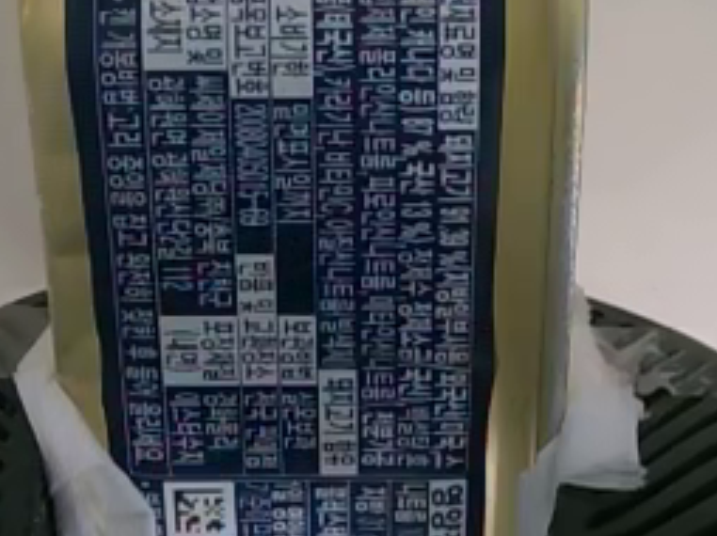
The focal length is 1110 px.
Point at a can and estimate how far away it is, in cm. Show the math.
Pixel: (309, 100)
Edges: (52, 323), (567, 289)
Apparent size = sqrt((567 - 52)**2 + (323 - 289)**2) = 516 px
Actual size ~ 4.6 cm
Depth = focal length * actual size / apparent size = 1110 * 4.6 / 516 = 9.9 cm
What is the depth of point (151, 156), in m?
0.094
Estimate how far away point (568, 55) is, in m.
0.092
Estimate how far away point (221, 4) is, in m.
0.090
